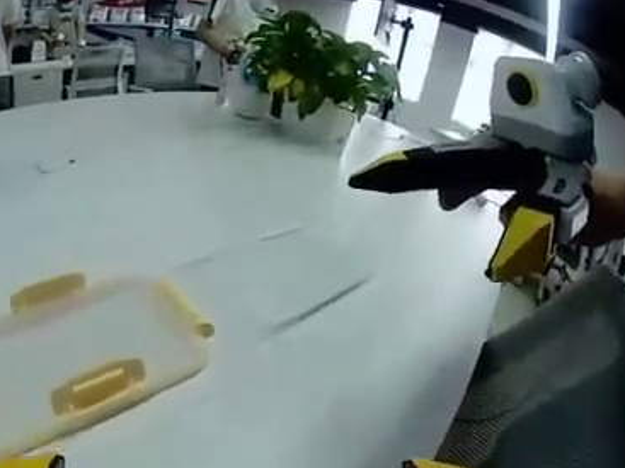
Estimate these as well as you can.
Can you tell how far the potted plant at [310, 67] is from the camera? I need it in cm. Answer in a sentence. The depth at the potted plant at [310, 67] is 77.7 cm.
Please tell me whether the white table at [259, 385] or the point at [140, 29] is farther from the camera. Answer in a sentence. Comparing the point at [140, 29] and the white table at [259, 385], the more distant object is the point at [140, 29].
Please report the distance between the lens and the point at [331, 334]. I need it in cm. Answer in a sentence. The point at [331, 334] appears at a camera distance of 30.0 cm.
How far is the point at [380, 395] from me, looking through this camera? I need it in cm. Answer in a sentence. The point at [380, 395] sits 25.7 cm from the camera.
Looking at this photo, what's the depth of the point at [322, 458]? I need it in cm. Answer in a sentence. The depth at the point at [322, 458] is 19.5 cm.
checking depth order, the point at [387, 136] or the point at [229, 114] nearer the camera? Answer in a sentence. From the camera's viewpoint, the closer of the point at [387, 136] and the point at [229, 114] is the point at [229, 114].
